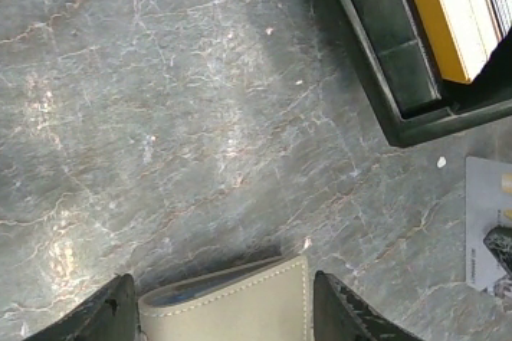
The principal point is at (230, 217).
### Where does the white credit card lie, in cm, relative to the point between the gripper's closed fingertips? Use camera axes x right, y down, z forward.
15.2, -3.2, 15.5

